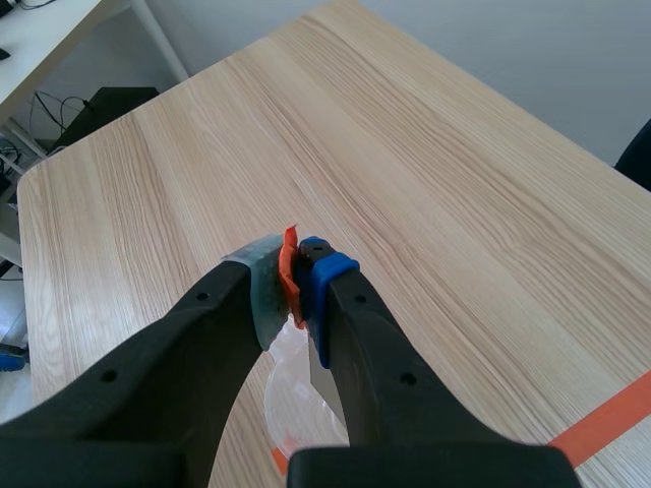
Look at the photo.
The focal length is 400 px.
(1) How far does the spot at pixel 213,85 lie from the point of view of this shot? Use centimetres.
Solution: 61.1
(2) Distance from the spot at pixel 76,297 to the spot at pixel 4,283? Use centimetres.
Solution: 140.9
(3) how far away is the spot at pixel 4,283 from the camera in this shot
Use centimetres.
Solution: 148.7
